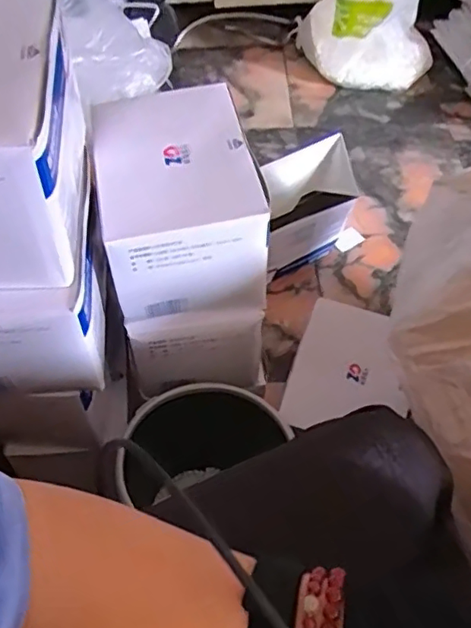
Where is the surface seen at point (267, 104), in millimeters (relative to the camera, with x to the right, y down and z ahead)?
(78, -540, 1594)

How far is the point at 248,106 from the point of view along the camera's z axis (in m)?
1.601

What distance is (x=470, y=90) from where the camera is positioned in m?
1.650

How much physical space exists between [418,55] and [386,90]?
14.5 cm

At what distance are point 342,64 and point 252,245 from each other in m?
1.123

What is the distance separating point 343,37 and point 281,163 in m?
0.542

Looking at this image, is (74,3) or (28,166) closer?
(28,166)

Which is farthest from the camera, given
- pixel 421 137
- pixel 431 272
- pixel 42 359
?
pixel 421 137

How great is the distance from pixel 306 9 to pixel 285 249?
0.911 m

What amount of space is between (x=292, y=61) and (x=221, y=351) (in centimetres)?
120.8

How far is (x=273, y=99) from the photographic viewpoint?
1.618 m

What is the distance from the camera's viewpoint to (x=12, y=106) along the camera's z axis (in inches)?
23.68

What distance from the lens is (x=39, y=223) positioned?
0.537m

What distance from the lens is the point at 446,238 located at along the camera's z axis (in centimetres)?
72.5

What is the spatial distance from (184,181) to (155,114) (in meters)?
0.101

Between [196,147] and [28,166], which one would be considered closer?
[28,166]

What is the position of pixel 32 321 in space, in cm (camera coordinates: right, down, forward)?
(-21.0, 0.7, 58.4)

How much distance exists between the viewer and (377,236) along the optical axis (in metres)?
1.379

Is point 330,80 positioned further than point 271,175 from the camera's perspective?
Yes

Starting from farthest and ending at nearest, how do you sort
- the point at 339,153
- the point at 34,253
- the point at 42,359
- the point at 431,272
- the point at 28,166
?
the point at 339,153 → the point at 431,272 → the point at 42,359 → the point at 34,253 → the point at 28,166

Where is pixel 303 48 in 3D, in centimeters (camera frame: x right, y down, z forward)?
(18.7, -75.6, 178.6)

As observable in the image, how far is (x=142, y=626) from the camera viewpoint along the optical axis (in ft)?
0.877

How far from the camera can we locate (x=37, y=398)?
72.4 cm
